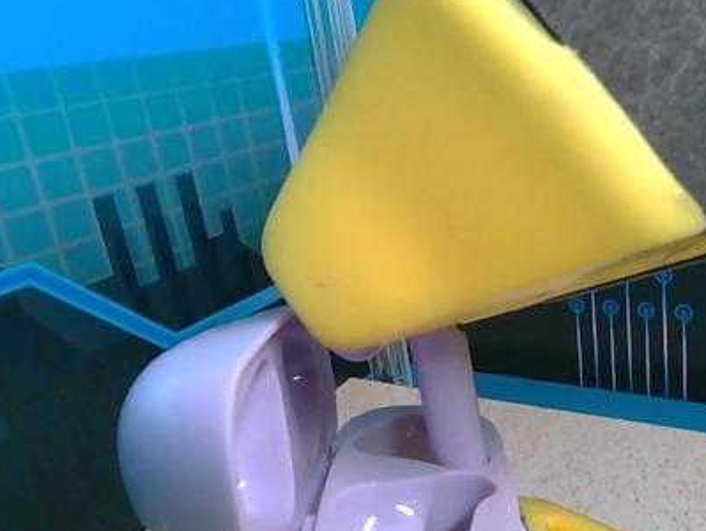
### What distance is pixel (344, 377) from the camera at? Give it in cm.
85.2 cm

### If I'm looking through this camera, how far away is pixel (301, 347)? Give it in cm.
7.6 cm

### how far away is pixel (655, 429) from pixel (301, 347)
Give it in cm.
63.9 cm

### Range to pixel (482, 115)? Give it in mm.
54 mm

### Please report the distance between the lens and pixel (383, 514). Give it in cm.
6.5 cm

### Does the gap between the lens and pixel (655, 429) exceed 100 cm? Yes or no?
no

